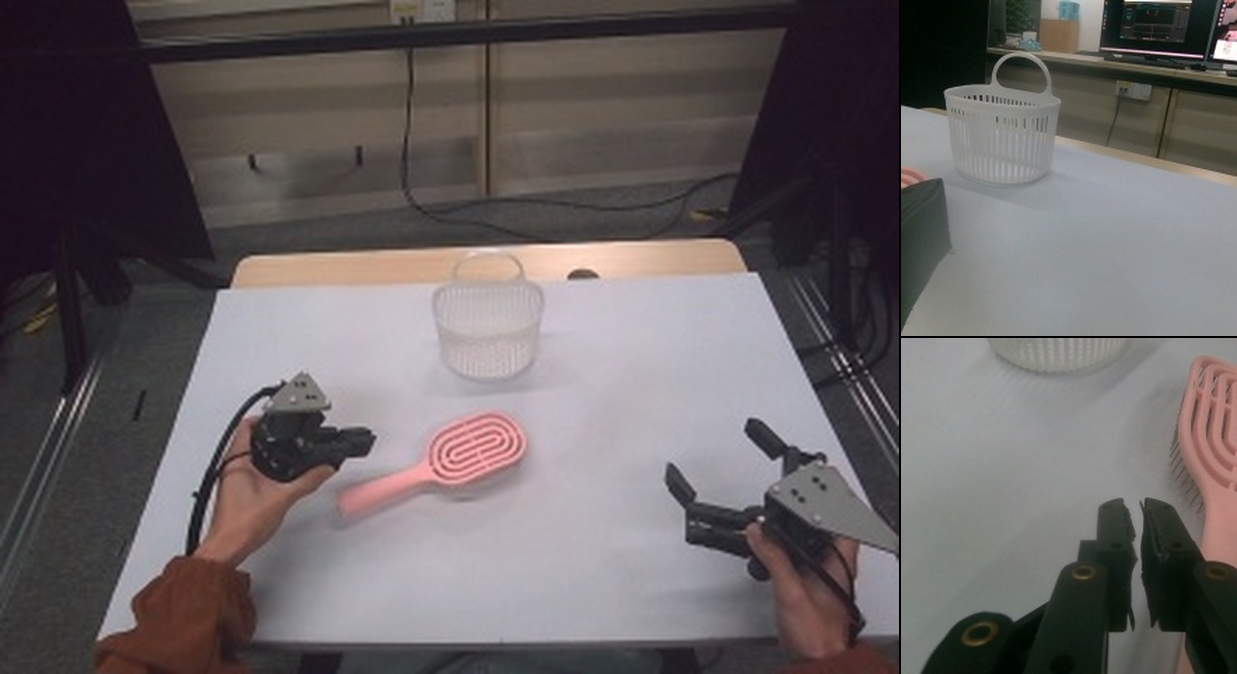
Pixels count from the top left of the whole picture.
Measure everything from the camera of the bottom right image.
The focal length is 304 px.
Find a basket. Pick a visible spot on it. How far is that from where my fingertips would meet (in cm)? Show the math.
Where the fingertips would meet: pixel (1131, 523), depth ≈ 11.2 cm
Basket: pixel (1056, 351), depth ≈ 21.0 cm
Ahead = object depth − fingertip depth = 21.0 − 11.2 = 9.8 cm
Right of the fingertips ≈ -4.2 cm
Down from the fingertips ≈ -11.4 cm
Distance = √(ahead² + right² + down²) = √(9.8² + (-4.2)² + (-11.4)²) = 15.6 cm
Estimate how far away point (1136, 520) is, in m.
0.168
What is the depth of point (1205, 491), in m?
0.153
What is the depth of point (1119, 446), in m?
0.197
